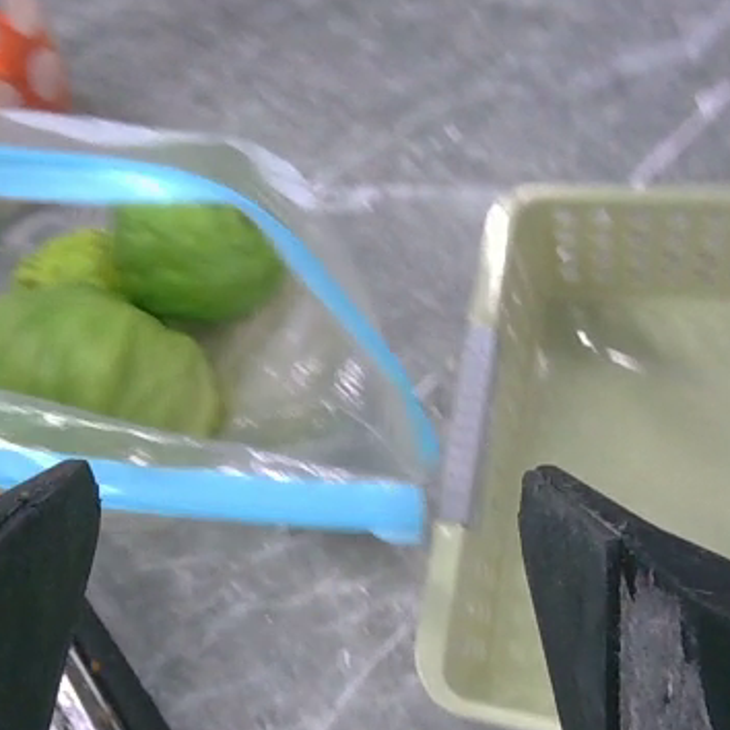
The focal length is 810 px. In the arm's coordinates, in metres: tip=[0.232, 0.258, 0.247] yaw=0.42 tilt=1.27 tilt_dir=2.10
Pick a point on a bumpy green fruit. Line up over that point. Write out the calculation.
Bumpy green fruit: at (73, 345)
Going straight down, the gripper lands at: (498, 596)
Gap right in the image ≈ -0.120 m
Gap up in the image ≈ 0.074 m
Image right, in the arm's axes = (cos(yaw), sin(yaw)) = (cos(0.42), sin(0.42)) = (0.913, 0.408)
Image up, in the arm's axes = (-sin(yaw), cos(yaw)) = (-0.408, 0.913)
Move = gap right * image right + gap up * image up = -0.120 * (0.913, 0.408) + 0.074 * (-0.408, 0.913) = (-0.140, 0.019) m
Target = tip + move = (0.232, 0.258) + (-0.140, 0.019) = (0.092, 0.277) m
Length of the move = sqrt((-0.140)^2 + 0.019^2) = 0.141 m
Lined up to begin with (within 0.02 m)? 0.141 >= 0.02, so no
